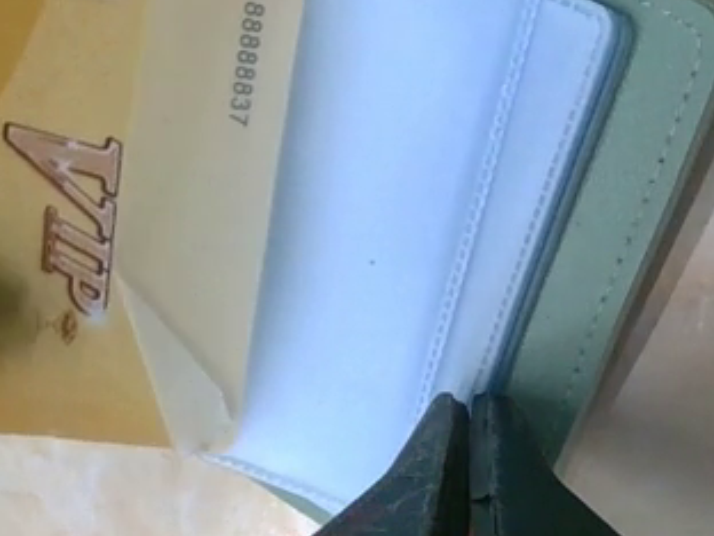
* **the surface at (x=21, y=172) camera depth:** 14 cm
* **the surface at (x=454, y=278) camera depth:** 14 cm
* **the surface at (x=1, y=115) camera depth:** 14 cm
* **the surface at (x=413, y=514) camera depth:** 10 cm
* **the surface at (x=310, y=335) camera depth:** 16 cm
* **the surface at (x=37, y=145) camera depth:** 14 cm
